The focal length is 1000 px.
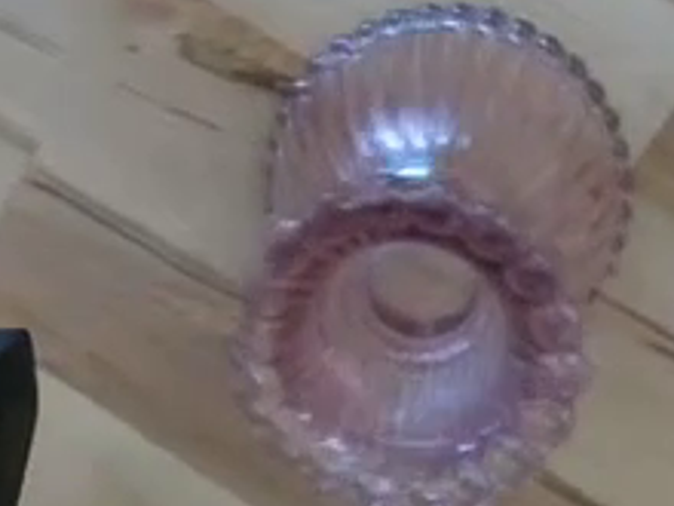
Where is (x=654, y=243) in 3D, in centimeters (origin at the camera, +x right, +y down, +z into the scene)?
(5.9, -0.2, 18.9)

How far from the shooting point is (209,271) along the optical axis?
20.5 centimetres

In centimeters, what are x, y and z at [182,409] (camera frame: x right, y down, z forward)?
(-3.3, 3.3, 21.4)

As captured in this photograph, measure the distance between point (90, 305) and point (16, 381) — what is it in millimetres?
111

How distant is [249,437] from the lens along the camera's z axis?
214 mm

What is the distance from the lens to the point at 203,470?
0.713 ft

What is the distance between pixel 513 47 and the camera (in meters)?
0.18

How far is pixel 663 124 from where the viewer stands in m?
0.18

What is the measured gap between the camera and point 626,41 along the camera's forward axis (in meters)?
0.18

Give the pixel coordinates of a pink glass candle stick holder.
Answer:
[436, 256]

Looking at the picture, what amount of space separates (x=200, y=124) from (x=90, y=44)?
2.7 centimetres

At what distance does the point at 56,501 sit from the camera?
22.6 cm

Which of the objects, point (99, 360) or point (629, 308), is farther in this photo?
point (99, 360)

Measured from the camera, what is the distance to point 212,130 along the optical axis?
0.20 meters

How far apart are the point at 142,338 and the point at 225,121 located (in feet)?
0.17

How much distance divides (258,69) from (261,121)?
10mm
